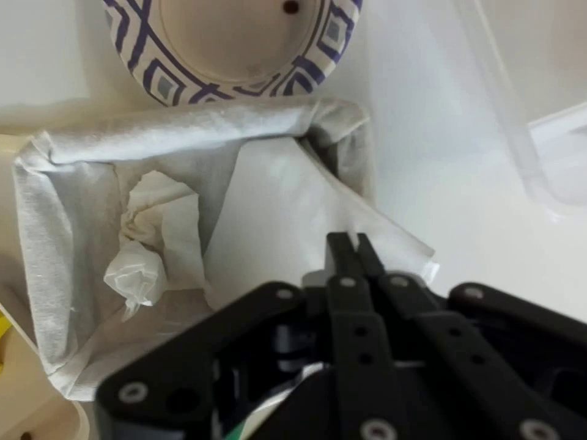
Determine whether the crumpled white paper at (181, 239) is located at a distance greater than 400 millimeters from the camera. -> nope
Depth check: is the spot at (34, 106) in front of the napkin at (266, 208) from the camera's point of view? -> nope
dist the crumpled white paper at (181, 239) to the napkin at (266, 208) in mm? No need to be exact. -> 63 millimeters
Identify whichever of the spot at (69, 407) and the spot at (164, 46) lies farther from the camera. -> the spot at (69, 407)
depth from camera for the spot at (289, 224)
(in mm) No need to be exact. -> 234 millimeters
